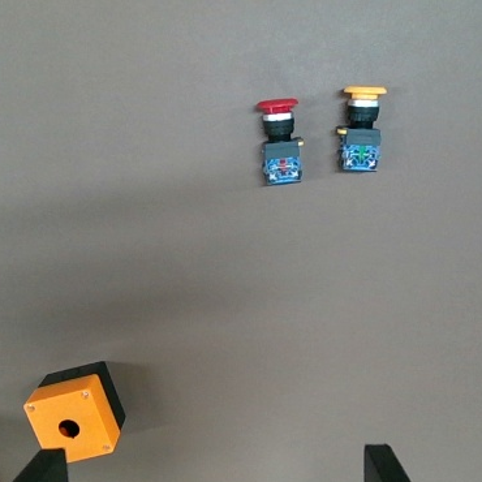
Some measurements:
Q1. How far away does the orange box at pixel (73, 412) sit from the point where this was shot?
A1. 20.0 inches

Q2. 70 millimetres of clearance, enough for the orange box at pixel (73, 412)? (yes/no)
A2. No

